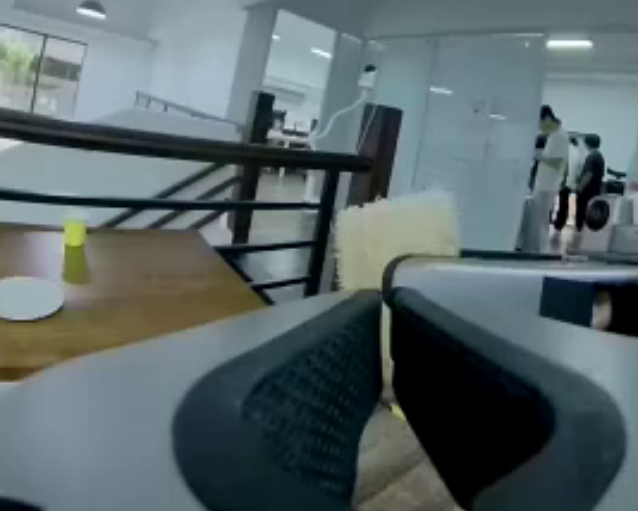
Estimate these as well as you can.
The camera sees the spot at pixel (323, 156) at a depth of 1.5 meters.
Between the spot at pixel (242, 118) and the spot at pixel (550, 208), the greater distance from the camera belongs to the spot at pixel (242, 118).
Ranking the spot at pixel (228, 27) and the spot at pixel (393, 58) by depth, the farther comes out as the spot at pixel (393, 58).
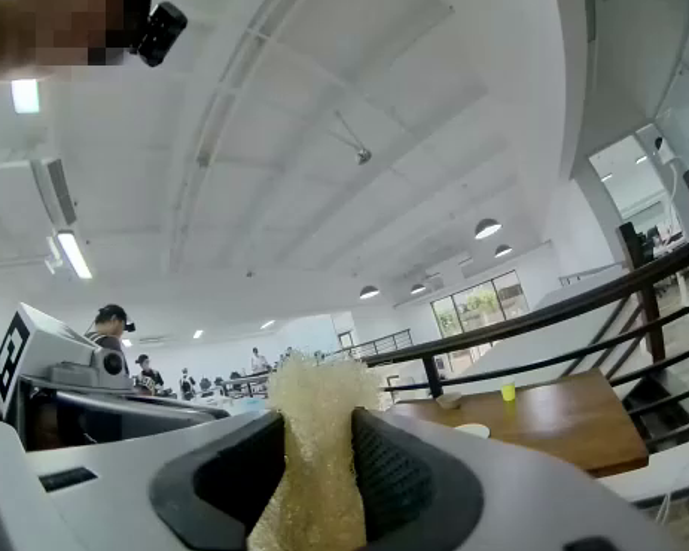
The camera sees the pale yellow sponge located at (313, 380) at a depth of 0.1 meters.
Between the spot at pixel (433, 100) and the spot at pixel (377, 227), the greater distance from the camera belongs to the spot at pixel (377, 227).
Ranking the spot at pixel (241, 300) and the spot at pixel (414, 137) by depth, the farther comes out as the spot at pixel (241, 300).
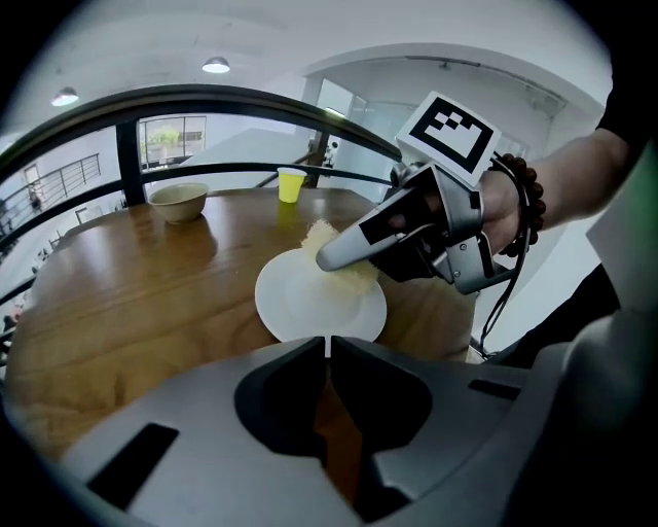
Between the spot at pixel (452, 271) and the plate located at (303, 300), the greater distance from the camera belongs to the plate located at (303, 300).
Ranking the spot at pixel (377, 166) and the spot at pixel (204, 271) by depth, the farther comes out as the spot at pixel (377, 166).
